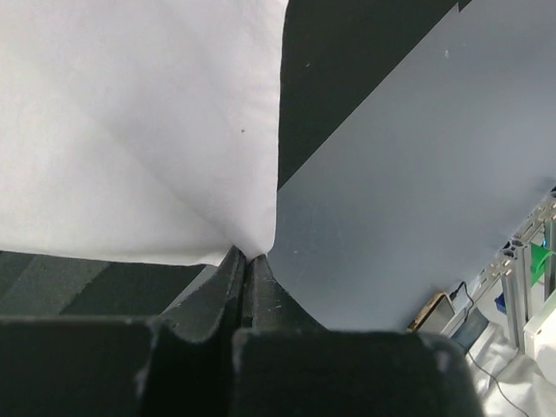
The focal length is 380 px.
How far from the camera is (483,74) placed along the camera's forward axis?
0.355 meters

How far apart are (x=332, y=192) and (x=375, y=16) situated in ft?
0.421

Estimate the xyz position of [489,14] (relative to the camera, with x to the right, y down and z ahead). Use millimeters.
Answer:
(181, -165, 326)

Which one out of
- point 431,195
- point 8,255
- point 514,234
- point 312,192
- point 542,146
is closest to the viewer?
point 8,255

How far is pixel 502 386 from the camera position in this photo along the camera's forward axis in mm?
834

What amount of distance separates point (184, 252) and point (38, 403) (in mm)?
168

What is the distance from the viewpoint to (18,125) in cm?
16.6

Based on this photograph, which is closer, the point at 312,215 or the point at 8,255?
the point at 8,255

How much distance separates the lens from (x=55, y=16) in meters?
0.159

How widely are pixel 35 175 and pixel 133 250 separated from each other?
0.194 feet

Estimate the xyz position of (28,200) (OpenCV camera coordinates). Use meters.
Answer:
(-0.120, -0.004, 0.177)

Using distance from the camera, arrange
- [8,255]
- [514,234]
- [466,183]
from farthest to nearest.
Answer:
[514,234] > [466,183] > [8,255]

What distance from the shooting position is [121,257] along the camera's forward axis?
7.88 inches

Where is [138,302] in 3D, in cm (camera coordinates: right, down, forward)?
(-9.0, 6.1, 24.0)

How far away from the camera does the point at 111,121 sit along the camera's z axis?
0.602 feet

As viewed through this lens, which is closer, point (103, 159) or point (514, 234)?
point (103, 159)

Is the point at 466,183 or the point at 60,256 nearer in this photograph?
the point at 60,256

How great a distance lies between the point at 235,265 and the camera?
0.390 feet

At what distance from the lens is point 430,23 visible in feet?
0.948

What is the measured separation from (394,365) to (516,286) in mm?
713

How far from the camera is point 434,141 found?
354mm

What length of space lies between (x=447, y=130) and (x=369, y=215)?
0.111 metres

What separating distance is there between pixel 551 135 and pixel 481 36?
245mm
